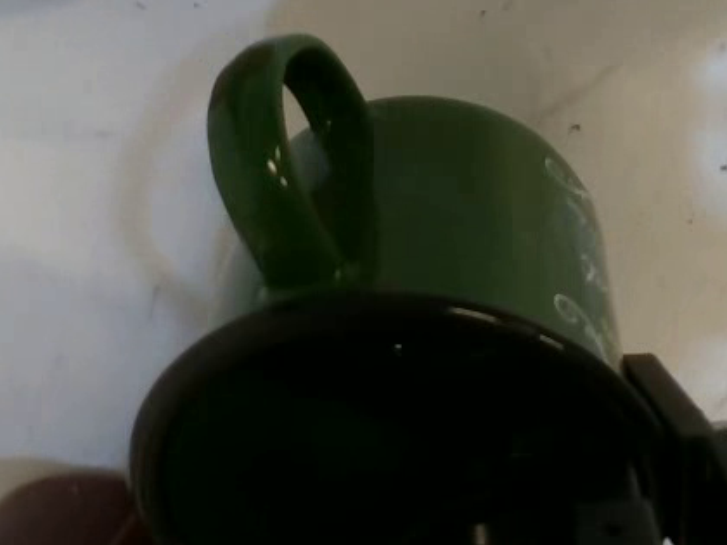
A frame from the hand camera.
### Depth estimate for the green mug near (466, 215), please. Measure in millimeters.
Its depth is about 161 mm.

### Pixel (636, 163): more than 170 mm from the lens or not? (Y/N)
Y.

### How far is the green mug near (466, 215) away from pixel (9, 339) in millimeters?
Approximately 183 mm.

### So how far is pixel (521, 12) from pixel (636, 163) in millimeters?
The distance is about 46 mm.

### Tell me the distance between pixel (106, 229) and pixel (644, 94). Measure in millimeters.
I get 144 mm.

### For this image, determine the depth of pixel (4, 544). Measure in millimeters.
281 mm, roughly.

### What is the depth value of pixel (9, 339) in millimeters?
Close to 302 mm.

